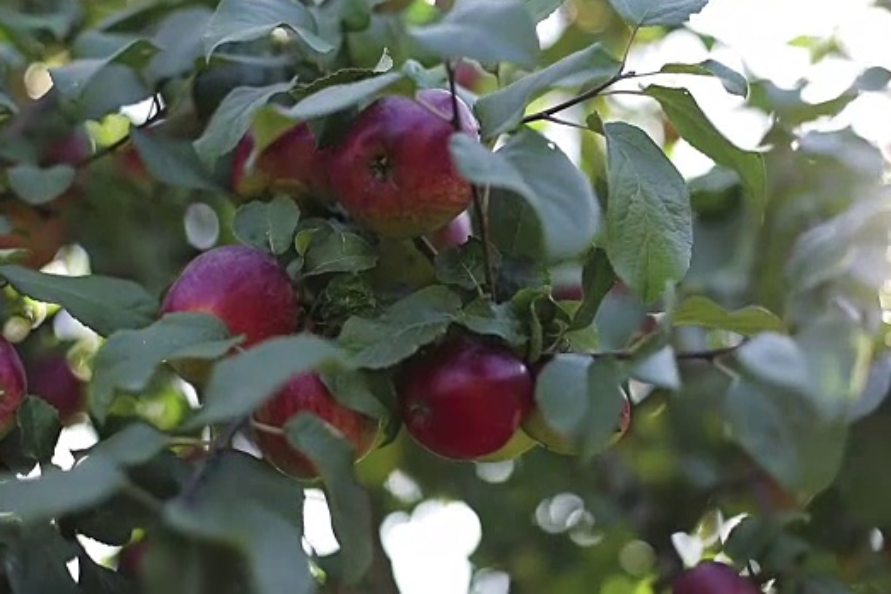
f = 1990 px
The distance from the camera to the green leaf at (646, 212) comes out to 927 millimeters.
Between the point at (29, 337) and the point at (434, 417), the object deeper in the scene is the point at (29, 337).
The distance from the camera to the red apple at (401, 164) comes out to 942 millimeters.
